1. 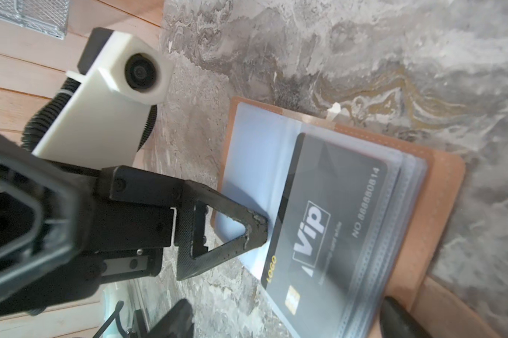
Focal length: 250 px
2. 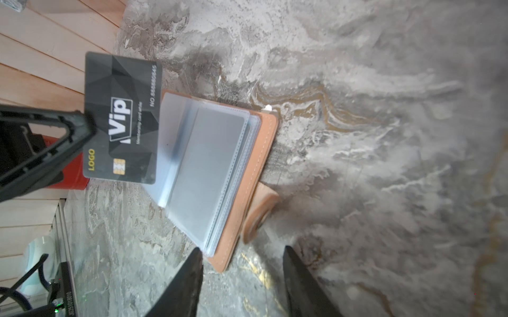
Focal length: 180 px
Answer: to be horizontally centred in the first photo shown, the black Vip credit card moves left.
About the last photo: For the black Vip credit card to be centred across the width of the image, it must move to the right.
